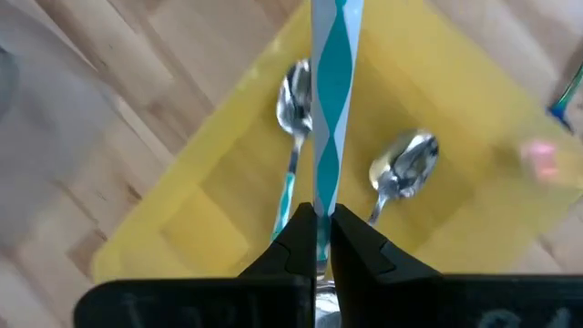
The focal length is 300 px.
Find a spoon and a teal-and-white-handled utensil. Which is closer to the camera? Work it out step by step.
Spoon: pixel (399, 172), depth ≈ 21.6 cm
Teal-and-white-handled utensil: pixel (334, 33), depth ≈ 6.7 cm
Comparison: 6.7 < 21.6
Answer: teal-and-white-handled utensil
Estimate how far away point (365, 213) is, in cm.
23.7
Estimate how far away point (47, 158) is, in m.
0.249
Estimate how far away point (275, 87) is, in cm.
23.3
